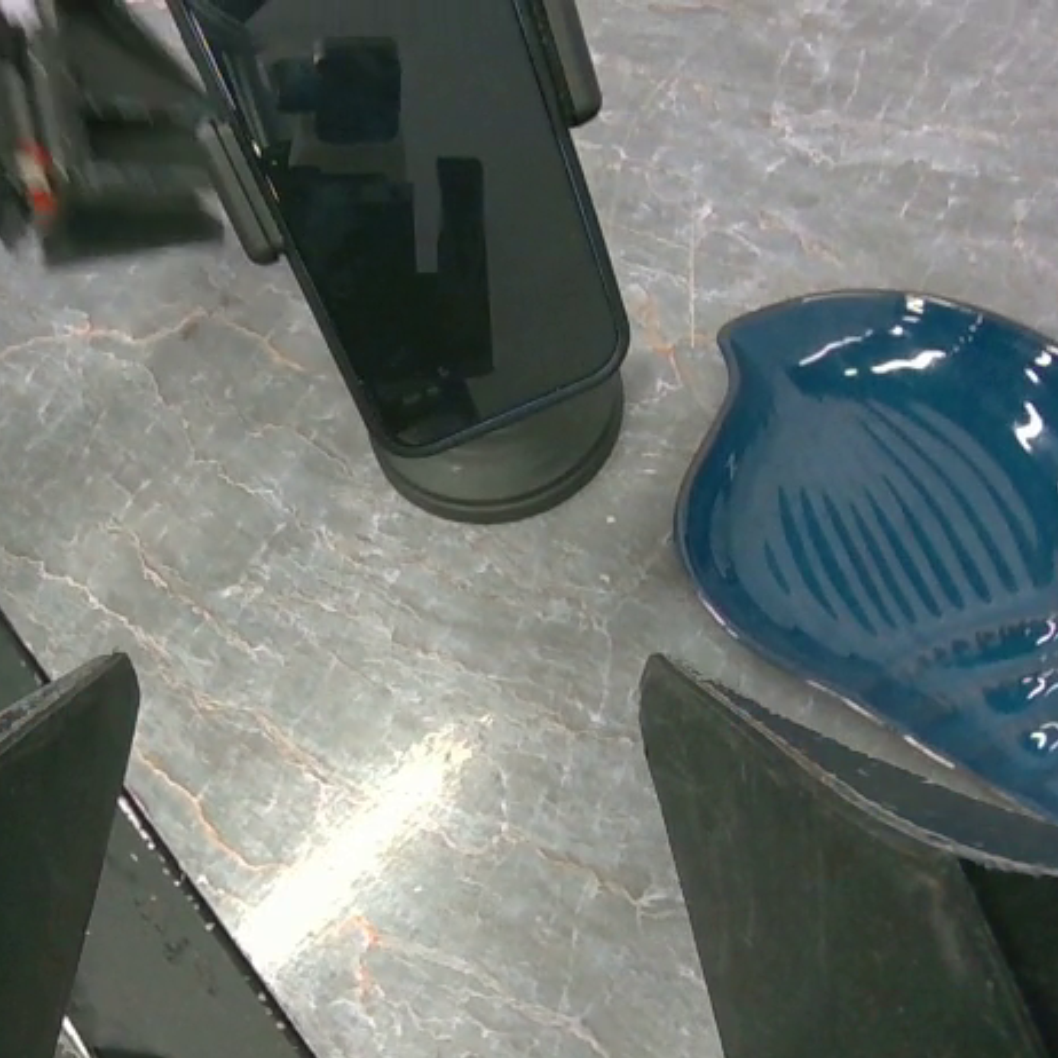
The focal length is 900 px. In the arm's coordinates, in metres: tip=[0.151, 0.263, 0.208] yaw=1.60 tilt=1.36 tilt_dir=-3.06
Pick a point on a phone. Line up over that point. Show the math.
Phone: at (436, 207)
Where the gripper would land: (524, 859)
Error right in the picture ≈ 0.009 m (measured in the arm's xy plane; from this camera angle, the point appears left of the landing spot)
Error up in the picture ≈ 0.126 m
Picture right, in the arm's axes = (cos(yaw), sin(yaw)) = (cos(1.60), sin(1.60)) = (-0.029, 1.000)
Picture up, in the arm's axes = (-sin(yaw), cos(yaw)) = (-1.000, -0.029)
Move = error right * picture right + error up * picture up = 0.009 * (-0.029, 1.000) + 0.126 * (-1.000, -0.029) = (-0.126, 0.005) m
Target = tip + move = (0.151, 0.263) + (-0.126, 0.005) = (0.025, 0.268) m
Length of the move = sqrt((-0.126)^2 + 0.005^2) = 0.126 m
Lined up already (within 0.02 m)? 0.126 >= 0.02, so no
